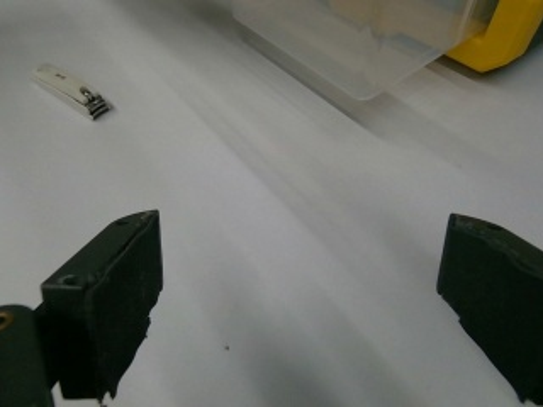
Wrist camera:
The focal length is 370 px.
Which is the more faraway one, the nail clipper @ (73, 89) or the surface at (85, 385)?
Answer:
the nail clipper @ (73, 89)
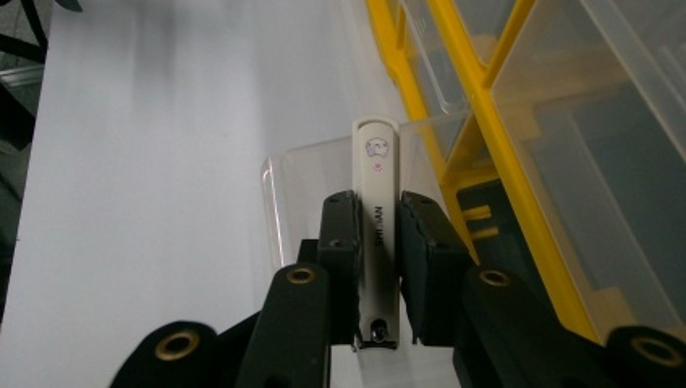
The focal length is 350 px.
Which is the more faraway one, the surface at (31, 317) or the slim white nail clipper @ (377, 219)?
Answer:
the surface at (31, 317)
